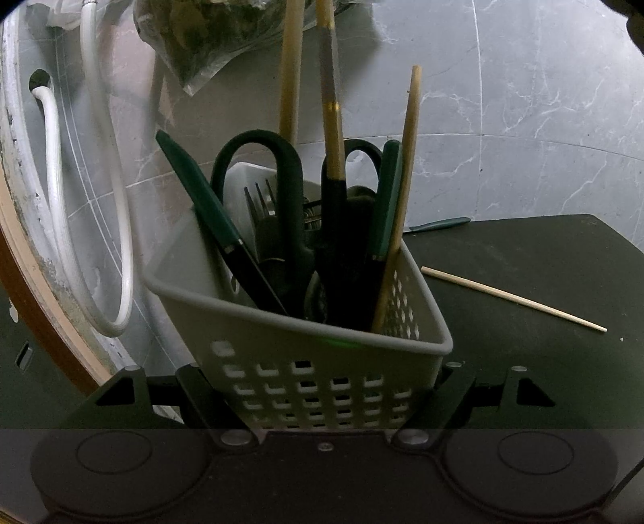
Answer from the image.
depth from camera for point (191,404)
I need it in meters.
0.073
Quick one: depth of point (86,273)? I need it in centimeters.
36.0
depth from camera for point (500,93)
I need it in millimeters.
325
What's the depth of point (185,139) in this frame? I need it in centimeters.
34.0
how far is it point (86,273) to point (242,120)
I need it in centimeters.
32.9
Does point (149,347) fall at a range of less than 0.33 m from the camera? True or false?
false
